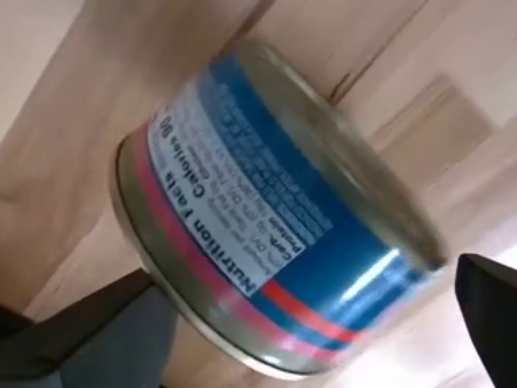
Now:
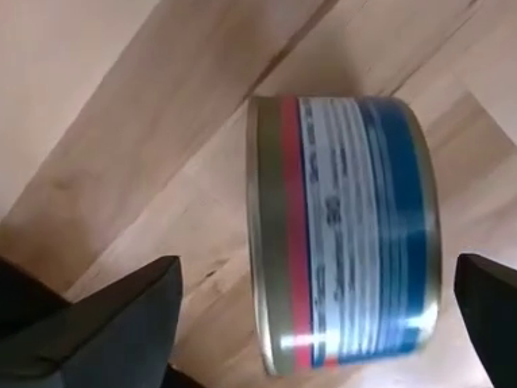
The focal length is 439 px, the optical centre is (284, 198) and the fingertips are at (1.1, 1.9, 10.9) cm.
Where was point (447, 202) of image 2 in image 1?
[423, 190]
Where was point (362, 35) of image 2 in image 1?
[319, 18]
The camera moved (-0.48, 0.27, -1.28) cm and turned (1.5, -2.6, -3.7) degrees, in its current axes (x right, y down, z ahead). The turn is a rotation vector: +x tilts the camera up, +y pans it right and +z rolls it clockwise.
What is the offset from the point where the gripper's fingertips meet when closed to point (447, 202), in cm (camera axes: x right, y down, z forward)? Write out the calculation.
In image 1: (423, 190)
Lens distortion: small
Without the rotation = (423, 190) rotated by (-1.5, 2.6, 3.7) degrees = (445, 211)
Shift in y = 211 - 202 = 9 px, too small to triangulate
Depth by eye ≈ 18.1 cm
Right of the camera = (x - centre x) × depth / focal length = (447 - 284) × 18.1 / 439 = 6.7 cm
Down from the camera = (y - centre y) × depth / focal length = (202 - 198) × 18.1 / 439 = 0.2 cm
Offset = (right, down, depth) - fingertips = (6.7, 0.2, 18.1) - (1.1, 1.9, 10.9) = (5.6, -1.7, 7.2) cm
Would the fingertips close on that exact spot? no
